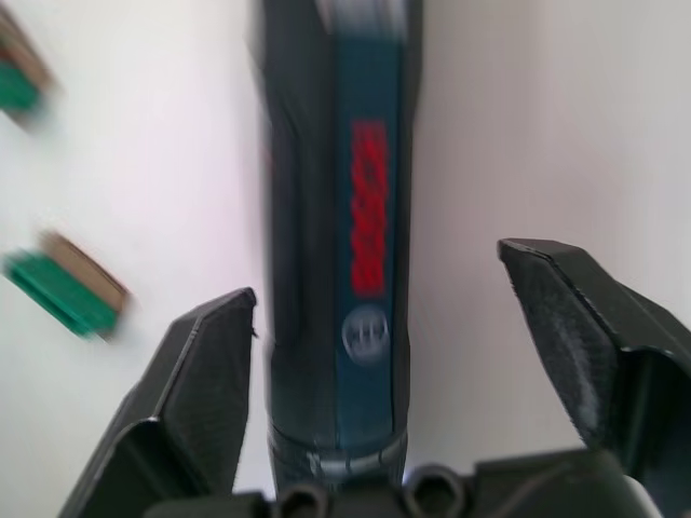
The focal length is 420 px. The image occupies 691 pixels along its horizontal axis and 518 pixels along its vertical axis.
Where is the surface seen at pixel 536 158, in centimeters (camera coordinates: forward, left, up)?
(9.8, -4.5, 2.3)

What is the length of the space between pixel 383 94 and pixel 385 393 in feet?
0.216

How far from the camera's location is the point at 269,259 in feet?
0.312

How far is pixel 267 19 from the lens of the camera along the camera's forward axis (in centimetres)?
8.2

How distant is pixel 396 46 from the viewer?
0.081m

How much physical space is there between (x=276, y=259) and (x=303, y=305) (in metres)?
0.012

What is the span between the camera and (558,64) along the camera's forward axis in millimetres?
96

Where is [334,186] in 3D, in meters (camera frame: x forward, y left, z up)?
(0.085, 0.002, 0.014)

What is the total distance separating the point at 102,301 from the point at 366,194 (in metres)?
0.115

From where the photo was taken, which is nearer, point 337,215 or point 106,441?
point 106,441

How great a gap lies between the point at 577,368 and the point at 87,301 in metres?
0.152

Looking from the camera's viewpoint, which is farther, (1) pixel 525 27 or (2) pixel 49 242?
(2) pixel 49 242

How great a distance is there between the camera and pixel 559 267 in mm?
76

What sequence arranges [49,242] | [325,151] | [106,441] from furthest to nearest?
1. [49,242]
2. [325,151]
3. [106,441]

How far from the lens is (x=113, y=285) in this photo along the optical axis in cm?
14.7

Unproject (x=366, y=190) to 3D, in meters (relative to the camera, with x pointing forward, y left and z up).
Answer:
(0.086, -0.004, 0.013)

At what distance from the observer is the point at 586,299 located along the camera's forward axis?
0.068 meters

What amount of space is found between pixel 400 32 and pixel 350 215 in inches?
1.44

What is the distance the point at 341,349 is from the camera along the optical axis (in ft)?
0.305

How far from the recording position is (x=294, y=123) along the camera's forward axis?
84mm

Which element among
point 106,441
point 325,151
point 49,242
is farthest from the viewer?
point 49,242

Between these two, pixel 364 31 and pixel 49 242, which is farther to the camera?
pixel 49 242
